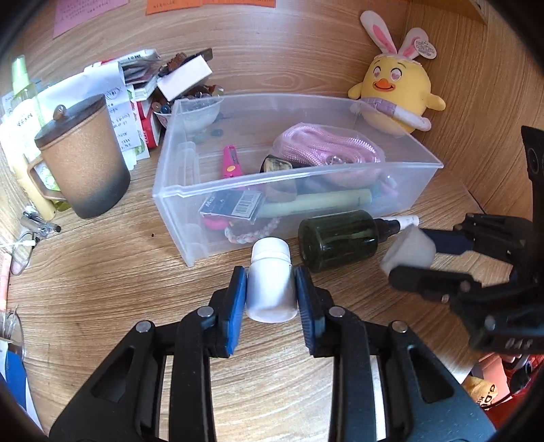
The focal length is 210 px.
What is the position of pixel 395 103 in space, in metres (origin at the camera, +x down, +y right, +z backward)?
(-0.202, 0.215, -0.276)

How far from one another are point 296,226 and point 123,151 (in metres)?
0.244

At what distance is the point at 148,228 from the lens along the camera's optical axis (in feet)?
0.559

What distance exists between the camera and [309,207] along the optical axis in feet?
0.484

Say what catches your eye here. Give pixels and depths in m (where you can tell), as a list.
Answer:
- clear plastic bin (176, 200)
- dark green spray bottle (340, 238): 0.137 m
- yellow chick plush (397, 92): 0.267 m
- pale green tube (316, 201): 0.144 m
- small white bottle (270, 282): 0.108 m
- brown lidded mug (82, 160)

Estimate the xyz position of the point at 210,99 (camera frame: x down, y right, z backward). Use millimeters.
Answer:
(-133, -68, -196)

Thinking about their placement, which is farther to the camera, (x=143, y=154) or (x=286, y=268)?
(x=143, y=154)

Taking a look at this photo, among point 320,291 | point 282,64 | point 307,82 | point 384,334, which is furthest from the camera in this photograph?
point 307,82

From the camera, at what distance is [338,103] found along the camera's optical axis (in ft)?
0.801

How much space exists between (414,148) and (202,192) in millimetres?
229

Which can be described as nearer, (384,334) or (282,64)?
(384,334)

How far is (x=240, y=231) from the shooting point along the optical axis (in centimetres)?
14.5

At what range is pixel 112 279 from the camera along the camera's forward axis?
0.437ft

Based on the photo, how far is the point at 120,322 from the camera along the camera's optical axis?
113 mm

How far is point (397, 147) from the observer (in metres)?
0.216

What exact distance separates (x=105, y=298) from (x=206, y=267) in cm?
9.5

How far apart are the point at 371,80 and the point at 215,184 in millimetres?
392

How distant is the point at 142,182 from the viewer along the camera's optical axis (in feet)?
0.690
